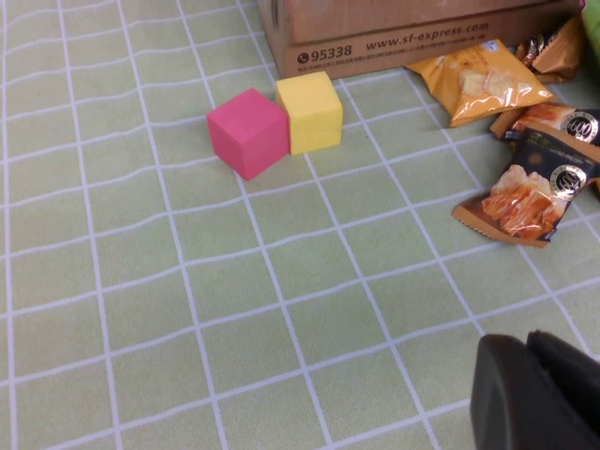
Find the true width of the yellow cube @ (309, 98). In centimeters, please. Maybe 3.5 cm.
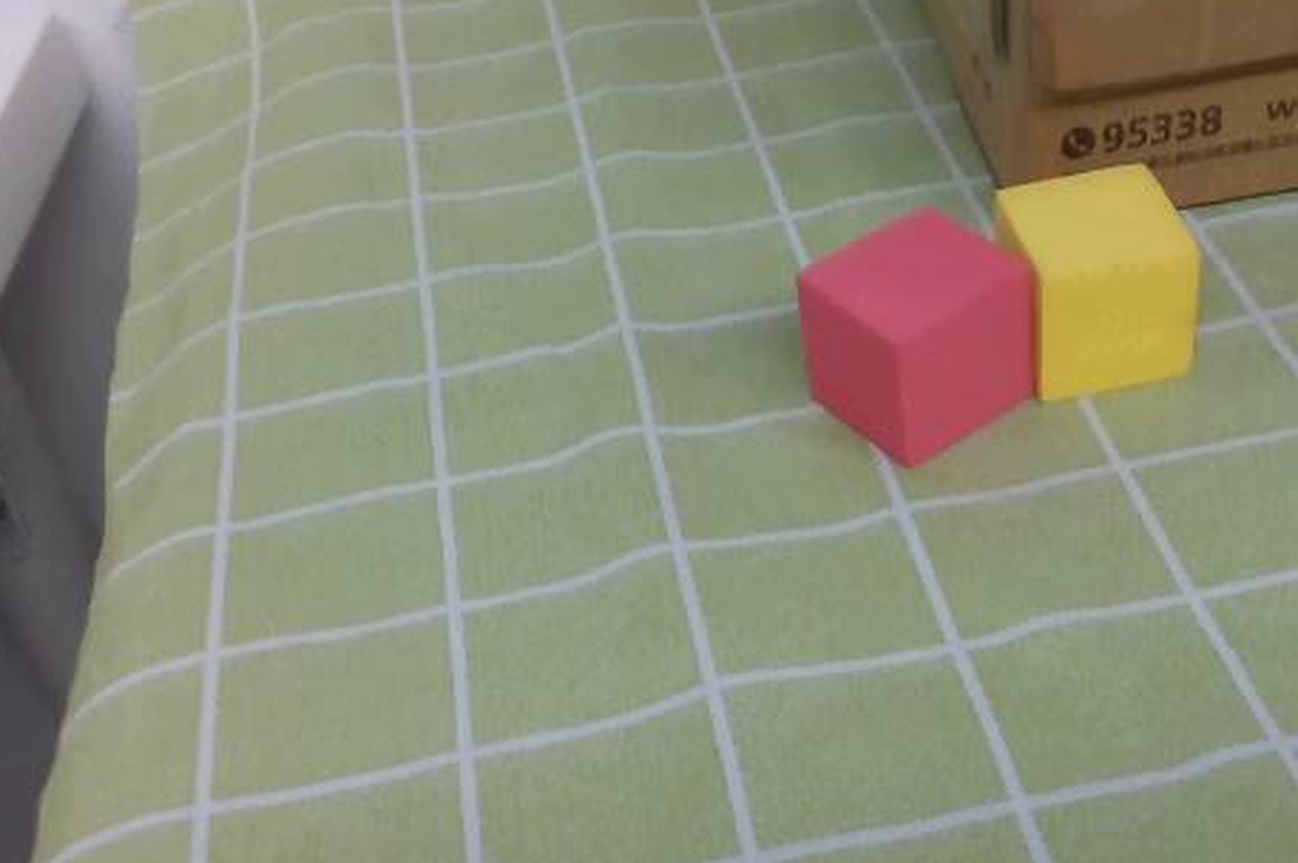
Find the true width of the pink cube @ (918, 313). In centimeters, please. Maybe 5.9 cm.
